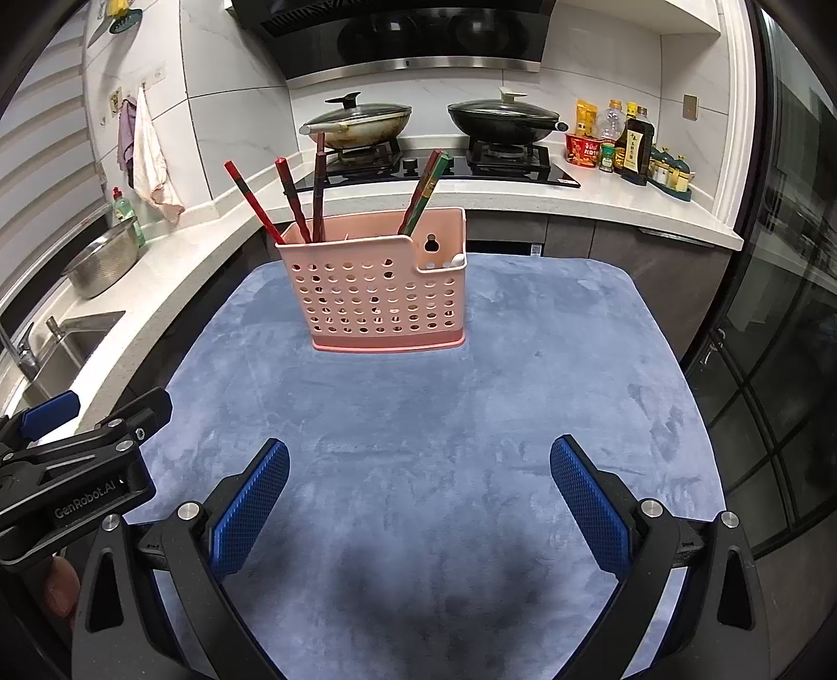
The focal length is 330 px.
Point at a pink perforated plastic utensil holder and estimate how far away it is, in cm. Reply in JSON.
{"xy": [367, 291], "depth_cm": 31.6}
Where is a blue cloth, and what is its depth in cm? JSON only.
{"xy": [419, 546], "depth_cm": 22.4}
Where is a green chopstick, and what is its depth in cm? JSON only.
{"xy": [443, 159], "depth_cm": 22.0}
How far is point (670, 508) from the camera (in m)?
0.209
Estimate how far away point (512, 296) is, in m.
0.433
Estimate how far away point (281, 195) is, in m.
0.730
